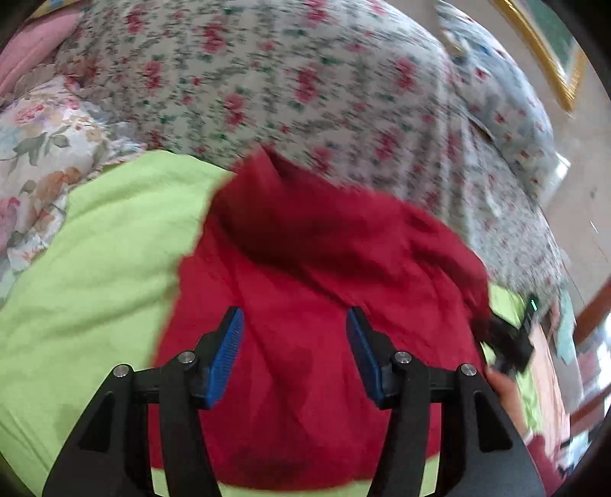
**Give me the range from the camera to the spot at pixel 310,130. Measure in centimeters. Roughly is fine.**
Maybe 30 centimeters.

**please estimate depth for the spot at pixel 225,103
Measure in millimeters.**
Somewhere near 264 millimeters.

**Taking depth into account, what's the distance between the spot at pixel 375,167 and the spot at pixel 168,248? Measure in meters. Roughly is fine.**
Around 0.31 meters.

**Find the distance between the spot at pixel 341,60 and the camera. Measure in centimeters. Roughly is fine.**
Looks like 22 centimeters.

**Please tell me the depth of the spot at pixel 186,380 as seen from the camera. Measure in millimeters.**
Maybe 63 millimeters.

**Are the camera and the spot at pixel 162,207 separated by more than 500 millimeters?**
No.

